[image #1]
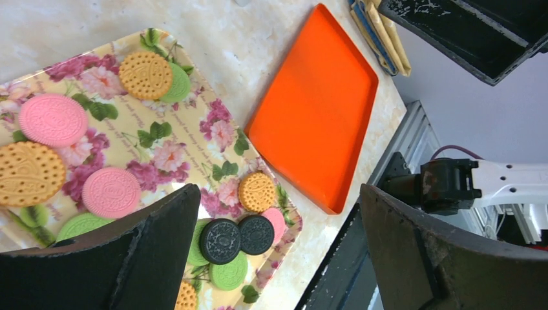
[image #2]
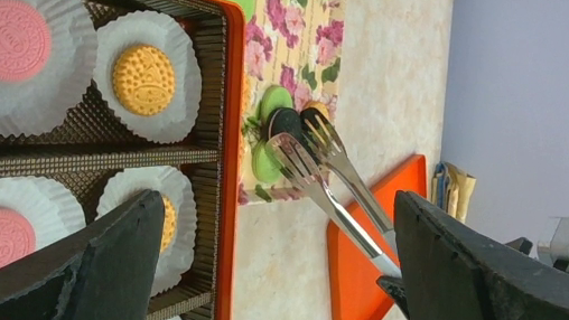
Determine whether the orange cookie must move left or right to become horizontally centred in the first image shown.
right
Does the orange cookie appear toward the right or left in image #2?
left
